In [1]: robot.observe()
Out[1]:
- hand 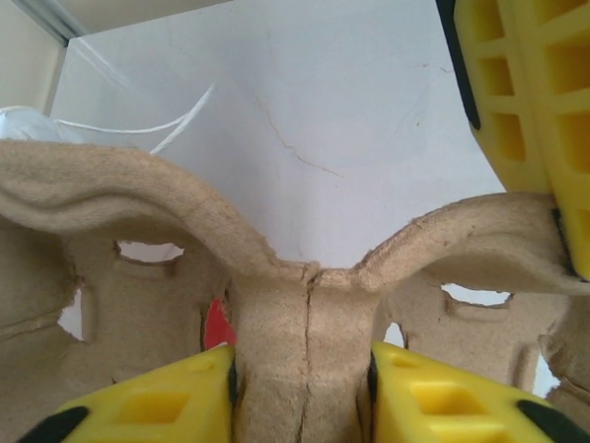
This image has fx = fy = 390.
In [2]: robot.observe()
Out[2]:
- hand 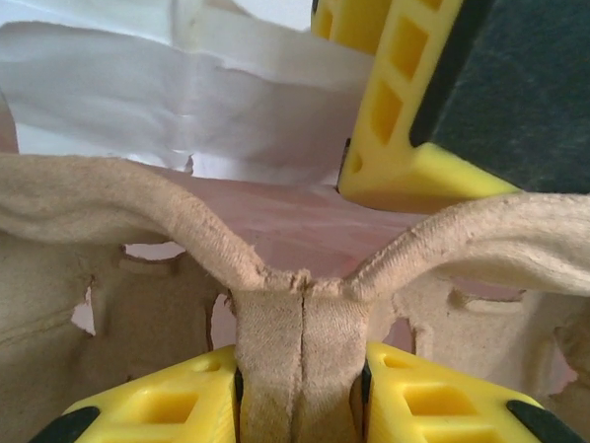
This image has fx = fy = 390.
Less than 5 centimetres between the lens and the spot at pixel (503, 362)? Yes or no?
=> no
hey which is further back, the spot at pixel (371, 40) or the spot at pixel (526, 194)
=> the spot at pixel (371, 40)
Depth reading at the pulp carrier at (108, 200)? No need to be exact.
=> 7 centimetres
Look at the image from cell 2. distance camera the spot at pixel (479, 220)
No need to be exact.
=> 7 centimetres
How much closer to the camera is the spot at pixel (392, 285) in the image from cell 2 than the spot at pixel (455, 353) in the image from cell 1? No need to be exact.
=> 4 centimetres
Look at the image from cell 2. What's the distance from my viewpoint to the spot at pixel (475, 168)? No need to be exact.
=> 6 centimetres
